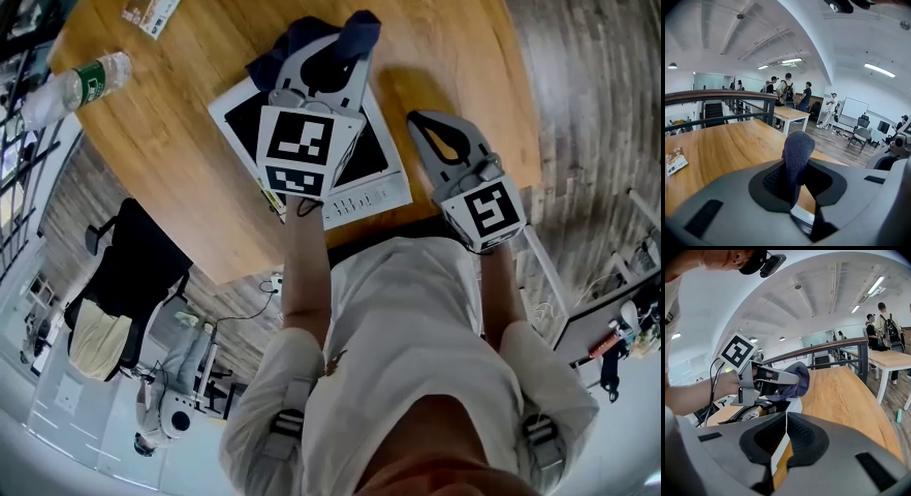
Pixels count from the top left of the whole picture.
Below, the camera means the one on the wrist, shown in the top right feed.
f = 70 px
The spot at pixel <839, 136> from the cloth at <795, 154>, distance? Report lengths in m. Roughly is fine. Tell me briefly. The straight-line distance between the spot at pixel <839, 136> and the cloth at <795, 154> is 3.16 m.
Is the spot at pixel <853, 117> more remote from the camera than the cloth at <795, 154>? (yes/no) yes
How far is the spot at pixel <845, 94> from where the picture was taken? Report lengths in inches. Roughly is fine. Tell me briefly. The distance from the camera to the spot at pixel <845, 94> is 110 in.
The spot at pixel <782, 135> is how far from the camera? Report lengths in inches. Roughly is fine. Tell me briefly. In camera coordinates, the spot at pixel <782, 135> has a depth of 19 in.
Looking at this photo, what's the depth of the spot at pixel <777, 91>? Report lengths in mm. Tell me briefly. Looking through the camera, the spot at pixel <777, 91> is about 1813 mm away.
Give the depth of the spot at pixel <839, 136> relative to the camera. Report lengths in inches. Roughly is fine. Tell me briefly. The camera sees the spot at pixel <839, 136> at a depth of 97 in.
